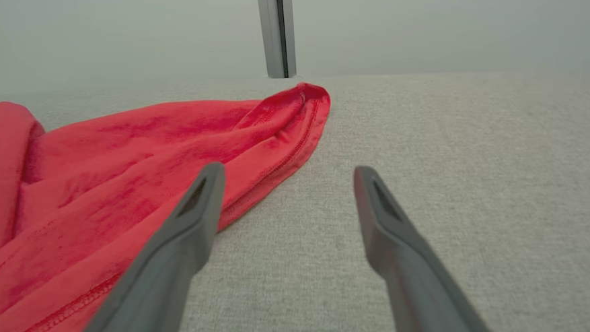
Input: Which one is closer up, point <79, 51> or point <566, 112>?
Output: point <566, 112>
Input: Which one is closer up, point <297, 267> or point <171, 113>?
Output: point <297, 267>
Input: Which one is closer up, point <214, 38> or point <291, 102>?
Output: point <291, 102>
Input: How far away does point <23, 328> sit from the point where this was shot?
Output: 5.5 inches
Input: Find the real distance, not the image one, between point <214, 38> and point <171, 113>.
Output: 17.2 inches
